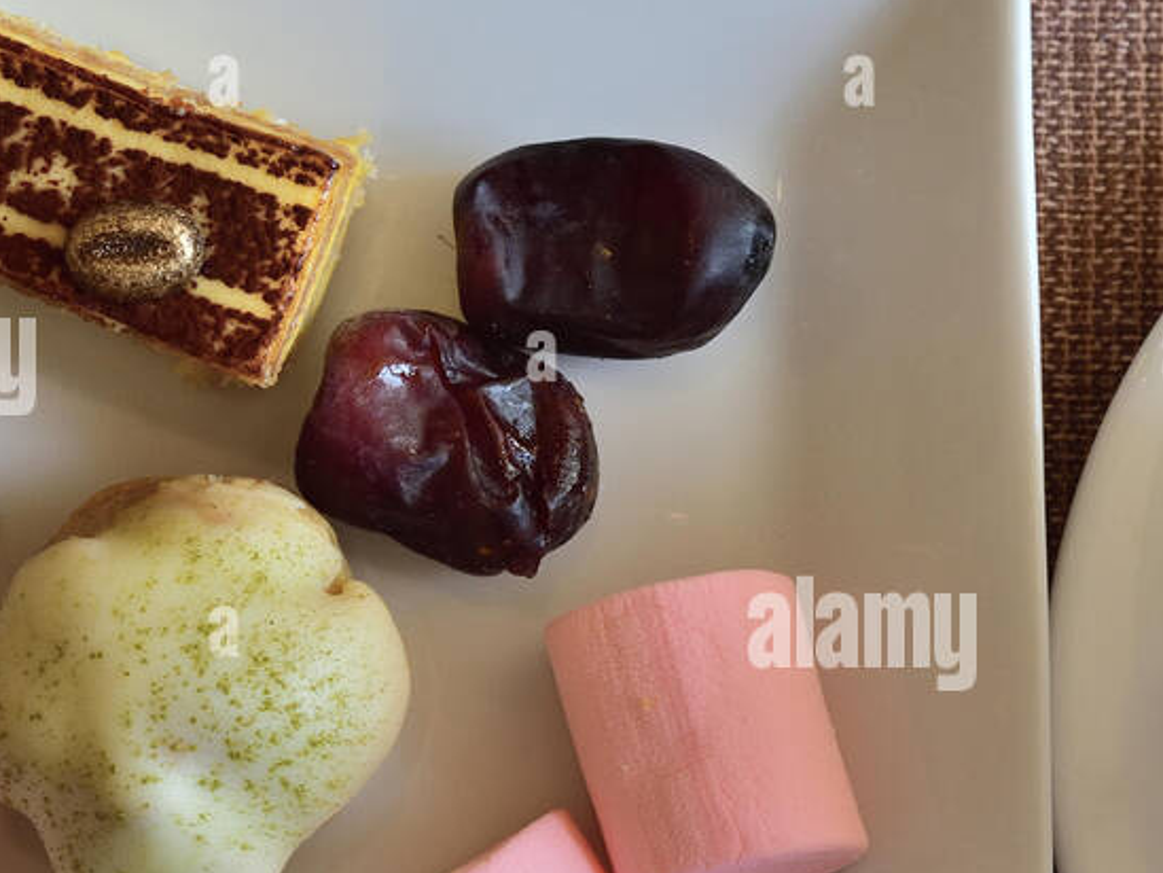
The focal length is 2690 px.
Q1. To grasp the glazed dark fruit at (611, 246), what opening width is needed?
A1. 26 millimetres

Q2. How long is the glazed dark fruit at (611, 246), as best you can tell?
A2. 39 millimetres

